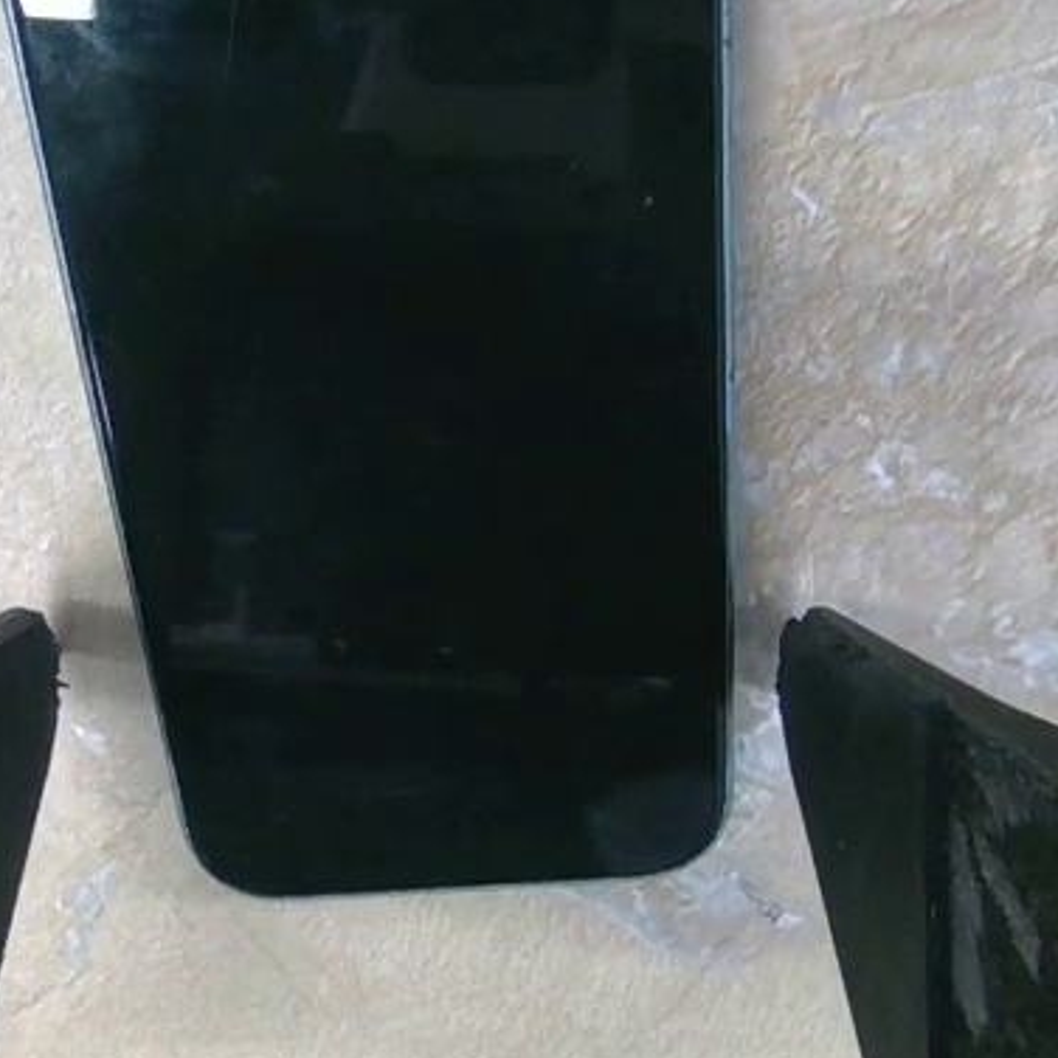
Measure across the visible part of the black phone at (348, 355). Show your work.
Actual size: about 7.5 cm
Edges: (80, 355), (733, 355)
Apparent size = 733 - 80 = 653 px
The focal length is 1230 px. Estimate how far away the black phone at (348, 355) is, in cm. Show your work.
Depth = focal length * actual size / apparent size = 1230 * 7.5 / 653 = 14.1 cm
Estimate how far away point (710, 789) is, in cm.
16.2
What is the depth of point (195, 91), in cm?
12.9
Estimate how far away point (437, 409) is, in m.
0.142
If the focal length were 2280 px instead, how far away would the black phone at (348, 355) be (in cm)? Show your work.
Depth = focal length * actual size / apparent size = 2280 * 7.5 / 653 = 26.2 cm
